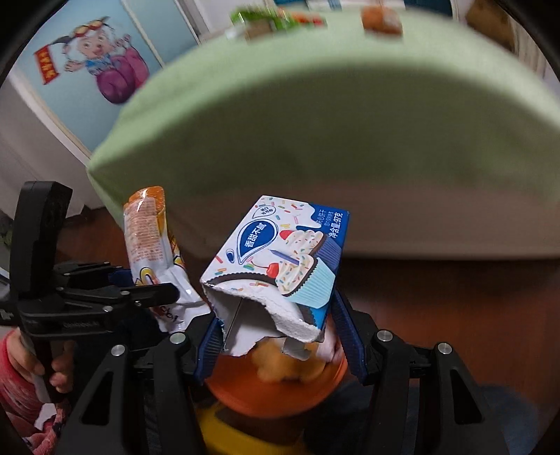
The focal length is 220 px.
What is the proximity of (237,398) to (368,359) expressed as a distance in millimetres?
295

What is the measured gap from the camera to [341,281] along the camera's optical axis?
0.552 metres

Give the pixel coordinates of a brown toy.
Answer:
(380, 21)

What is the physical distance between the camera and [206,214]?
415mm

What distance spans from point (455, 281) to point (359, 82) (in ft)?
1.921

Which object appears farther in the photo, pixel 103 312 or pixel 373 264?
pixel 373 264

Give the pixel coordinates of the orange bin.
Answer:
(273, 391)

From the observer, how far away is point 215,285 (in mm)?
93

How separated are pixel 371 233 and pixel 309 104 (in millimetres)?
307

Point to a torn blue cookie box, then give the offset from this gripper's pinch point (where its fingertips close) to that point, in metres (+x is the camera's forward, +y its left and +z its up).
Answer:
(280, 258), offset (-0.025, 0.002, 0.029)

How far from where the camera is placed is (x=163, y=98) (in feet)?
0.786

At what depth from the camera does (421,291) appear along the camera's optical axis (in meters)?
0.481

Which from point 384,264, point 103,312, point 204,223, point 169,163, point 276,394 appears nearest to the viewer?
point 103,312

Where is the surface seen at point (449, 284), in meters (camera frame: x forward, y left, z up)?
(0.460, -0.471, -0.116)

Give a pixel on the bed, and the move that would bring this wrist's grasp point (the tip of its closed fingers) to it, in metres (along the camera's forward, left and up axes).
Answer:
(315, 121), offset (0.062, -0.033, 0.159)

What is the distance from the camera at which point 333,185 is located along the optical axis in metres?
0.280

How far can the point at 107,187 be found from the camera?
31.7 cm

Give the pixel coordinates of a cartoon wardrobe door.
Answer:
(97, 66)

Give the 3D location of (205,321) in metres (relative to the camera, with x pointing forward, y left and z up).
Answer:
(0.088, 0.034, -0.035)

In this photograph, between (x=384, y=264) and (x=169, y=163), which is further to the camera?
(x=384, y=264)

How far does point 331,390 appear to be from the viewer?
234 millimetres

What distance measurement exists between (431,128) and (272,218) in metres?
0.192
